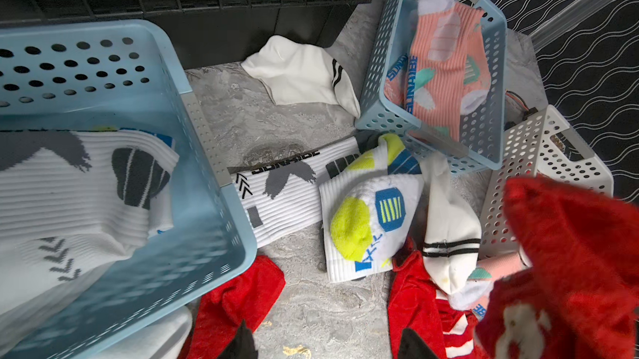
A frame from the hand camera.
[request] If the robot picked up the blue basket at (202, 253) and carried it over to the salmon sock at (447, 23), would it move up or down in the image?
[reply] Up.
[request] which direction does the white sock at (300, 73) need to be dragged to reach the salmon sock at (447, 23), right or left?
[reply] Right.
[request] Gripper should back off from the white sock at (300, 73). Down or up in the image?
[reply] Down.
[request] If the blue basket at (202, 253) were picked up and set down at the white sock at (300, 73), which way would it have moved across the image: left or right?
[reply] Right.
